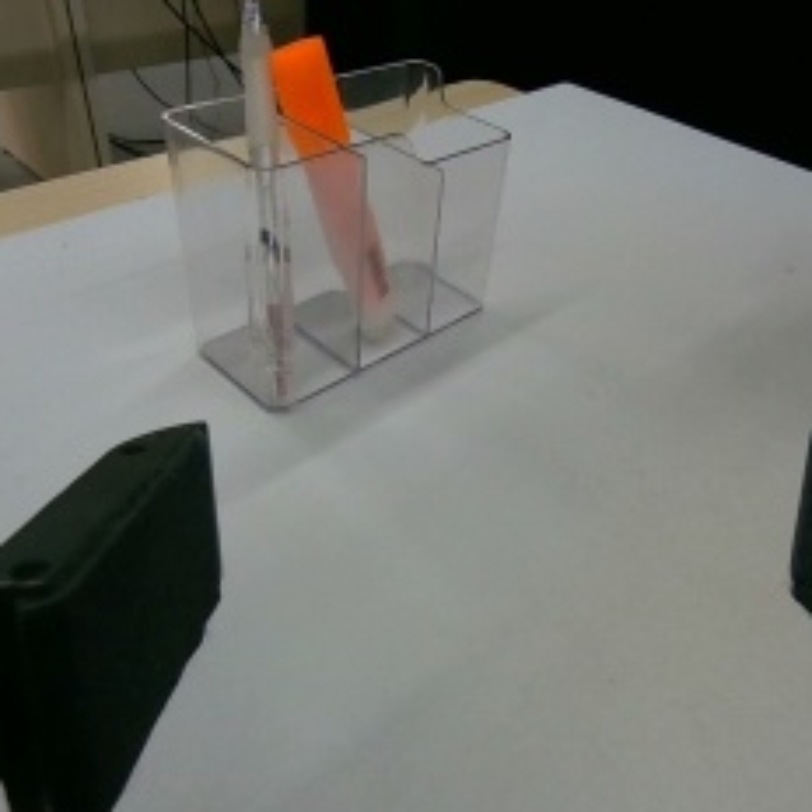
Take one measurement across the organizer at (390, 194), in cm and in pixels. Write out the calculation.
True size ≈ 13.1 cm
Edge pixels: (188, 266), (497, 204)
Apparent size = sqrt((497 - 188)^2 + (266 - 204)^2) = 315 px
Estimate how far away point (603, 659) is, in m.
0.230
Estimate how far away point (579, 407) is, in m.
0.322
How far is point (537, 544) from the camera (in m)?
0.262
